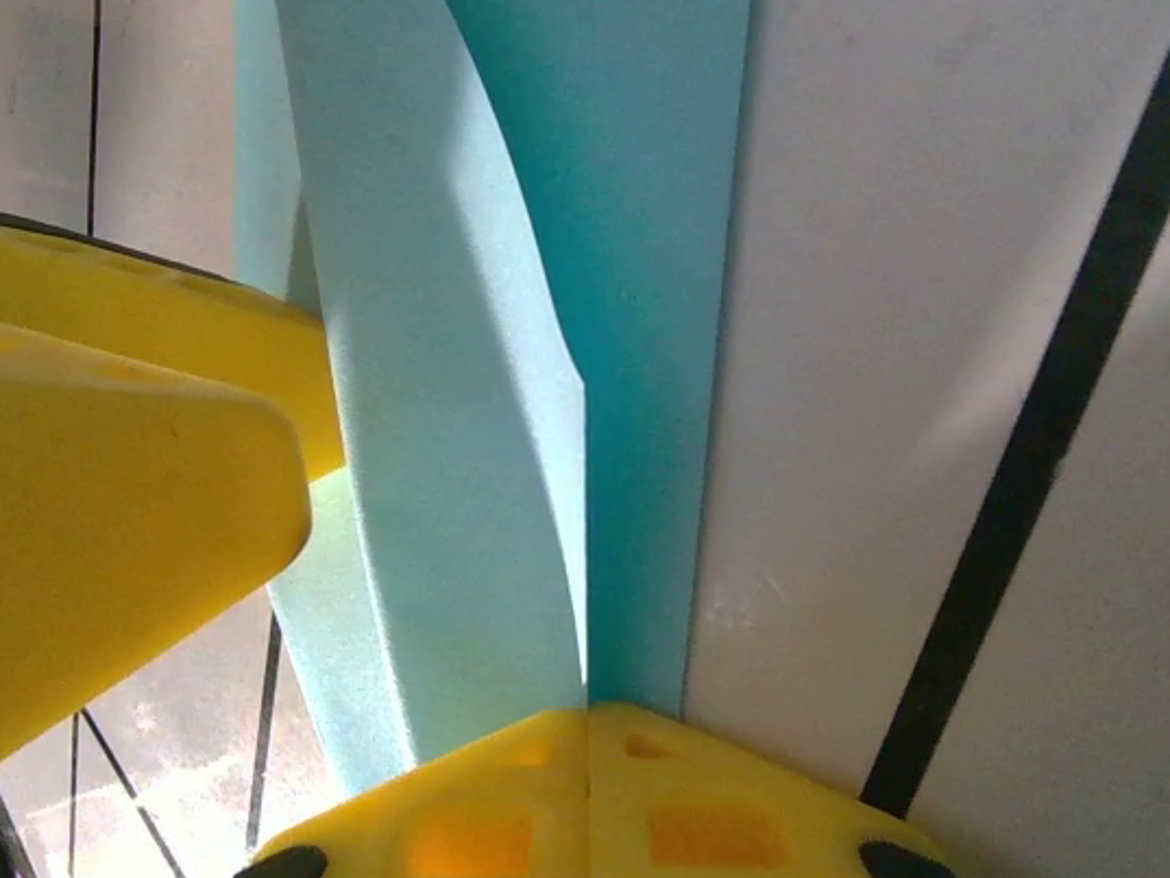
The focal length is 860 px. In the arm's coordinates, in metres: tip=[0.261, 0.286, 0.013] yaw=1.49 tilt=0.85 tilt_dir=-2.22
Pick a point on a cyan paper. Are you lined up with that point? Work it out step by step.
Cyan paper: at (458, 338)
Going straight down, the gripper lands at: (610, 742)
Offset right in the picture ≈ -0.014 m
Offset up in the picture ≈ 0.046 m
Picture right, in the arm's axes = (cos(yaw), sin(yaw)) = (cos(1.49), sin(1.49)) = (0.081, 0.997)
Picture up, in the arm's axes = (-sin(yaw), cos(yaw)) = (-0.997, 0.081)
Move = offset right × picture right + offset up × picture up = -0.014 × (0.081, 0.997) + 0.046 × (-0.997, 0.081) = (-0.047, -0.010) m
Target = tip + move = (0.261, 0.286) + (-0.047, -0.010) = (0.214, 0.276) m
Distance to move = √((-0.047)² + (-0.010)²) = 0.048 m
Lined up (within 0.02 m)? 0.048 ≥ 0.02, so no
